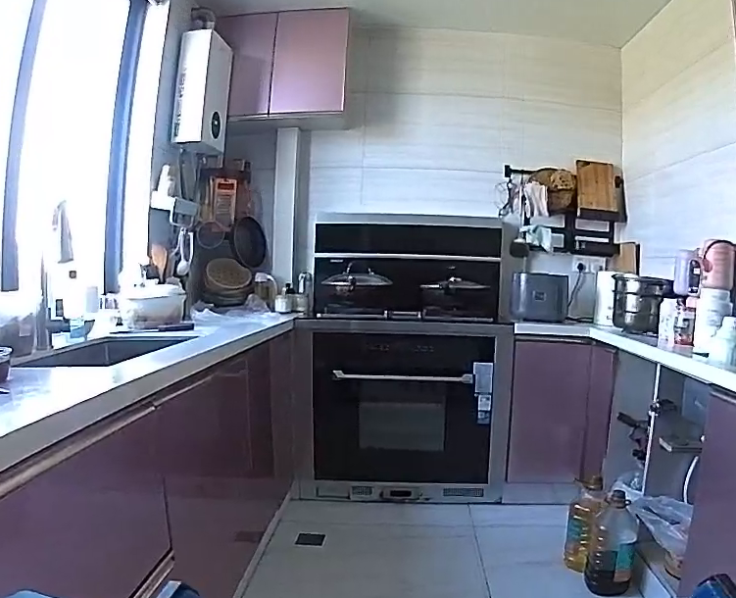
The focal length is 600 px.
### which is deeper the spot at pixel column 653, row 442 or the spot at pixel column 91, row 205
Of the spot at pixel column 653, row 442 and the spot at pixel column 91, row 205, the one sitting further away is the spot at pixel column 91, row 205.

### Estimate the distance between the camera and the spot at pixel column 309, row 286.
Seen from the camera, the spot at pixel column 309, row 286 lies at a depth of 2.96 m.

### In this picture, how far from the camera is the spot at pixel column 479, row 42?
Along the camera's viewing axis, the spot at pixel column 479, row 42 is 3.05 m out.

